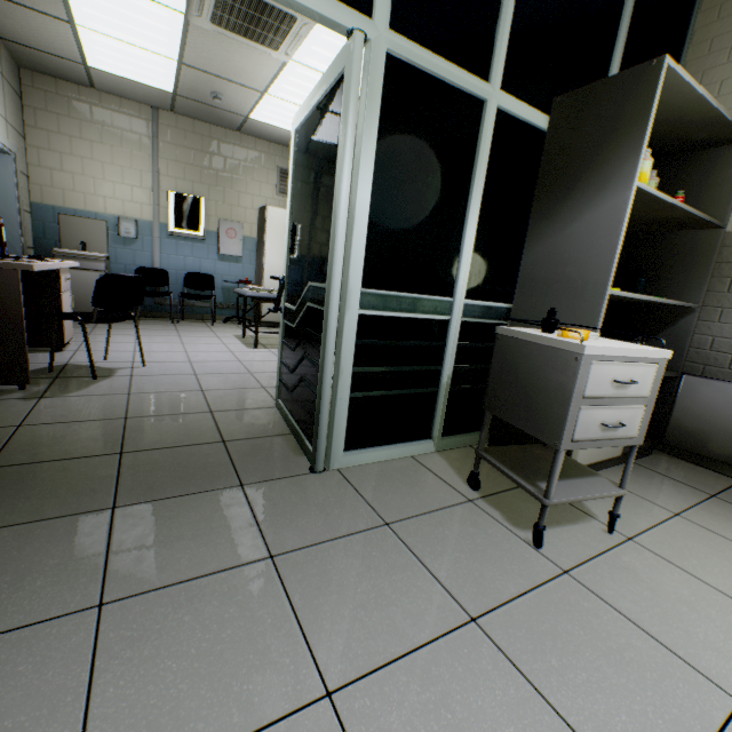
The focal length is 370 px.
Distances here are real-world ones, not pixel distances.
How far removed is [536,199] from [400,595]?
2.18 m

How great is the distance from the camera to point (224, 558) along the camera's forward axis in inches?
50.6

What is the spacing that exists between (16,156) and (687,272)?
24.0ft

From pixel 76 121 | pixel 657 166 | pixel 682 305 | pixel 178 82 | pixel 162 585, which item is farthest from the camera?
pixel 76 121

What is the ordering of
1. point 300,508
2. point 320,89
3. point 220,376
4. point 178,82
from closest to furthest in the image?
point 300,508 < point 320,89 < point 220,376 < point 178,82

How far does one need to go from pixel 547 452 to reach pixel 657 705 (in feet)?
3.59

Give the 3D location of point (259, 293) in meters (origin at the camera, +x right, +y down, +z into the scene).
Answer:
(-1.37, -0.93, 4.70)

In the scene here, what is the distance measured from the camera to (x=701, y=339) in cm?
260

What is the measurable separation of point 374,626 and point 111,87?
285 inches

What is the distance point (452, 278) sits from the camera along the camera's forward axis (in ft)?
6.91

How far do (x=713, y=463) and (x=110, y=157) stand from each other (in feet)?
26.4

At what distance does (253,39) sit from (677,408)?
497 centimetres

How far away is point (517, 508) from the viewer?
1809 mm

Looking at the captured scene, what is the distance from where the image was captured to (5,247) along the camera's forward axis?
3.42 metres

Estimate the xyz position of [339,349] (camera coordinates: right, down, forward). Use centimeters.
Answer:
(-14, -8, 185)

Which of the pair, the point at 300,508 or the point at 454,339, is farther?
the point at 454,339

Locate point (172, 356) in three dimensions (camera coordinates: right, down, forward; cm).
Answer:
(-209, -10, 395)

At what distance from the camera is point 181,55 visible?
4.21 m

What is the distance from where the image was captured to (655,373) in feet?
4.94

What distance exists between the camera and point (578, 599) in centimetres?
128

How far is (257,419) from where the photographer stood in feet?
8.31

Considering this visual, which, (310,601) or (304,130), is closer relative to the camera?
(310,601)
